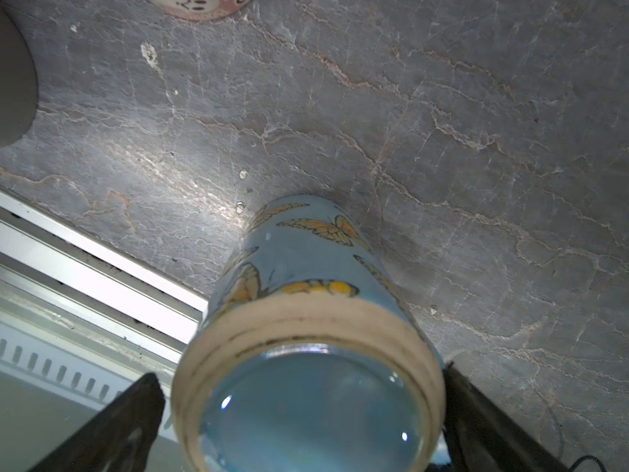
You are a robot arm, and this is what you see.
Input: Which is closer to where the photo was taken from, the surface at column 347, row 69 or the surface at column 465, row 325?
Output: The surface at column 347, row 69
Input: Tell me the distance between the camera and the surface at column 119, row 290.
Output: Approximately 188 millimeters
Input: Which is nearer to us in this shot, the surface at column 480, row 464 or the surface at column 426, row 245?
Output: The surface at column 480, row 464
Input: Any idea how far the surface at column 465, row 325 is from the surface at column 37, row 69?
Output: Approximately 308 millimeters
